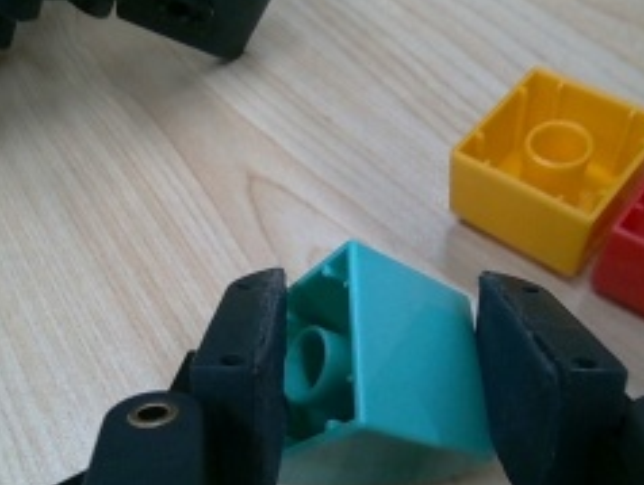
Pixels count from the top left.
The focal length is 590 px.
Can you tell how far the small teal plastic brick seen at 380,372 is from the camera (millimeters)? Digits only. 81
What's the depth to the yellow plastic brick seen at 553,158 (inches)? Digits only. 4.9
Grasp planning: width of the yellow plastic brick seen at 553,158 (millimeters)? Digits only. 32
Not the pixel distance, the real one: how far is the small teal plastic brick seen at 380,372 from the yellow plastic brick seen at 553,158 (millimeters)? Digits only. 71
